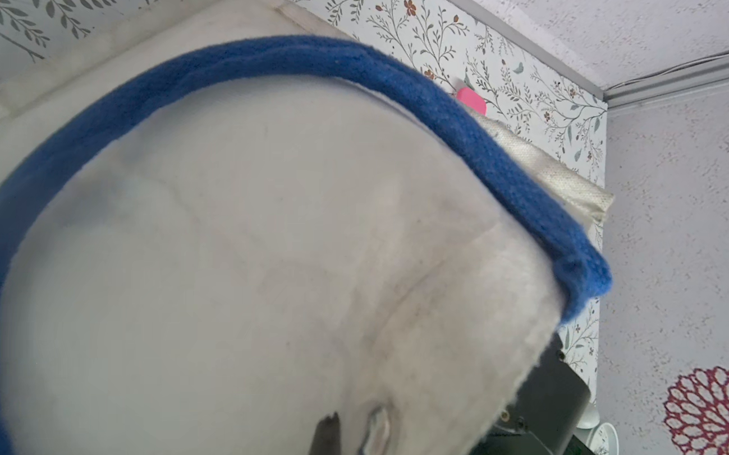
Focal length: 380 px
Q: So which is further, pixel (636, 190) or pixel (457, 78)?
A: pixel (636, 190)
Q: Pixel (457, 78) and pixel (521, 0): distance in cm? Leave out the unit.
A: 17.9
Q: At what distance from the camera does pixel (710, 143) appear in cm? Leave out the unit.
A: 65.3
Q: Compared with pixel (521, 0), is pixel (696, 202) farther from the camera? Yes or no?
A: yes
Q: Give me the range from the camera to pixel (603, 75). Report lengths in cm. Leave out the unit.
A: 70.3
